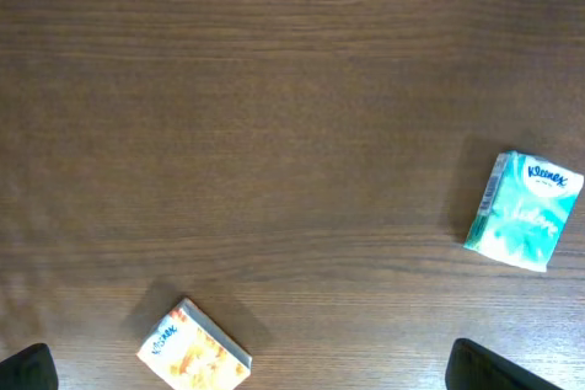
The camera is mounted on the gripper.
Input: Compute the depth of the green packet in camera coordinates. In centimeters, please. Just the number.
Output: 27.7
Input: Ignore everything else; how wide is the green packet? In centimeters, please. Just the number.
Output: 5.6
